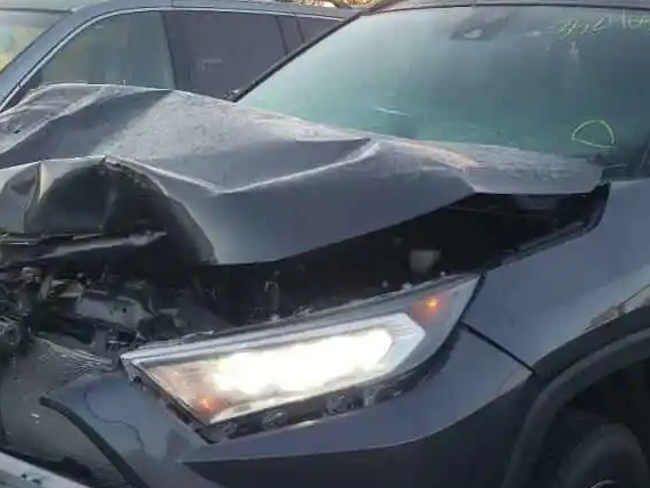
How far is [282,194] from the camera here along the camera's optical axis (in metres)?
2.39

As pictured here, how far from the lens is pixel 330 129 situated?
2.96 meters

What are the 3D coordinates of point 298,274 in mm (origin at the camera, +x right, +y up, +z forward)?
(-56, -67, 2518)

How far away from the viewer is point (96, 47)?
20.8 feet

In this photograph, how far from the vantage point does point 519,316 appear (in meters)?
2.35

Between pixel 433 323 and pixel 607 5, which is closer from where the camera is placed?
pixel 433 323

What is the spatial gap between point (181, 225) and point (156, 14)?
4.55 m

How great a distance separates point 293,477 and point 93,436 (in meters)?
0.36

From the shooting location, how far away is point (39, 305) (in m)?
2.70

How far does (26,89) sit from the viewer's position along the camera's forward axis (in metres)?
5.98

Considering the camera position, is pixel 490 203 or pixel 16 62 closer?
pixel 490 203

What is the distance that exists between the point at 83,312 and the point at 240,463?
0.75m

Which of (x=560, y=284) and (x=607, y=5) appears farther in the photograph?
(x=607, y=5)

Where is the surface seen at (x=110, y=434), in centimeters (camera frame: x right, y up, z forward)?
(-38, -34, 207)

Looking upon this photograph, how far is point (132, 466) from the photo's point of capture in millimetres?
2054

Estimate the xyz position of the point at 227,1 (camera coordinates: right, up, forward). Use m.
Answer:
(-0.58, 1.44, 7.16)

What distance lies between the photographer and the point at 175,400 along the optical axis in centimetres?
209

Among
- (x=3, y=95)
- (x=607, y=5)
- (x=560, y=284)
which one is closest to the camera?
(x=560, y=284)

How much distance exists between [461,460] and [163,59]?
15.8 ft

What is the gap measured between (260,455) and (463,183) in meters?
0.76

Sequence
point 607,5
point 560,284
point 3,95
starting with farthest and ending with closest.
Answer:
point 3,95, point 607,5, point 560,284

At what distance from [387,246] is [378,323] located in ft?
1.31

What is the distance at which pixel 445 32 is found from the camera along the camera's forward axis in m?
3.88
